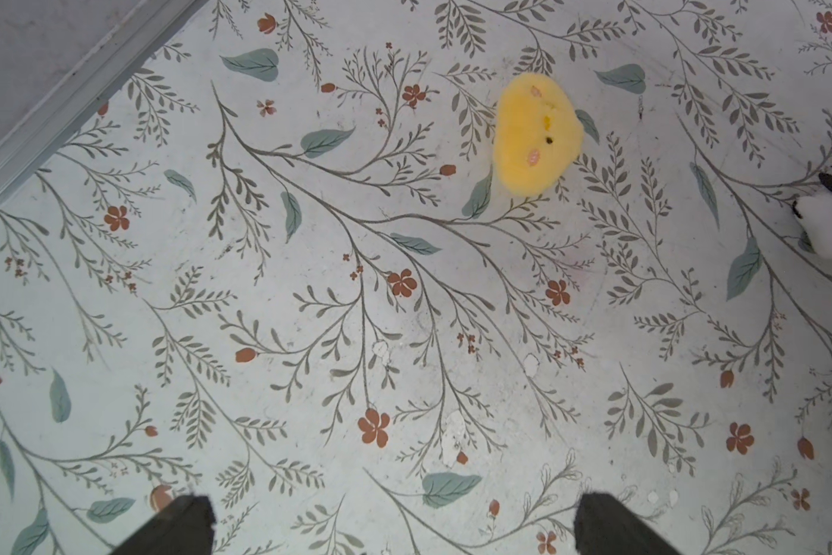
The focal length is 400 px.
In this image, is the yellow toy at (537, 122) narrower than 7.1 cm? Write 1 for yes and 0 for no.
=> 1
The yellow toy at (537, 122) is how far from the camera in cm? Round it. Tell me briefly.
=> Looks like 21 cm.
